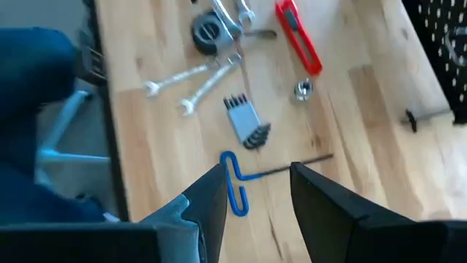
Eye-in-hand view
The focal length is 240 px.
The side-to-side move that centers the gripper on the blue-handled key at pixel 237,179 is 1.2 centimetres to the left.
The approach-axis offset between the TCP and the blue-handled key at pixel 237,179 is 23.6 centimetres.
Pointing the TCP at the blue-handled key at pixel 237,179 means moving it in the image down.
